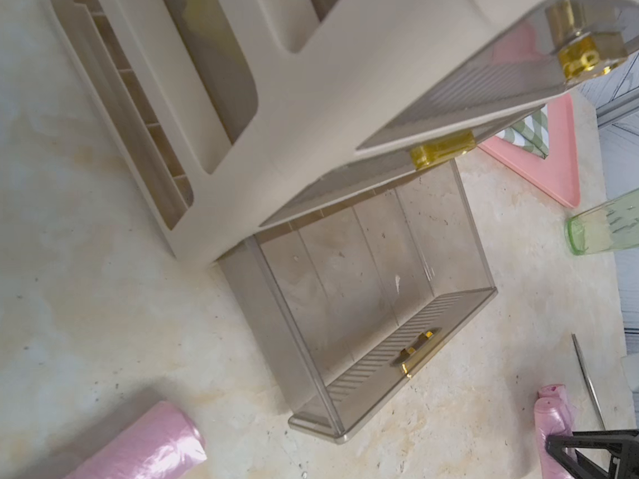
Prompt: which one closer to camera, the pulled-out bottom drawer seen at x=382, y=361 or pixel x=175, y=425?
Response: pixel x=175, y=425

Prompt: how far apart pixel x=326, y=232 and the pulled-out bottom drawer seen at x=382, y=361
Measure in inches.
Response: 4.1

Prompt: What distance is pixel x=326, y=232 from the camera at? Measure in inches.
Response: 11.9

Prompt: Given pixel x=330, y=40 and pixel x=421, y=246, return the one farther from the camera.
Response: pixel x=421, y=246

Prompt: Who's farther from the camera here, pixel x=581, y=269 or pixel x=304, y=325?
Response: pixel x=581, y=269

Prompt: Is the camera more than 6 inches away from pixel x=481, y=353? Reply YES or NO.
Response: YES.

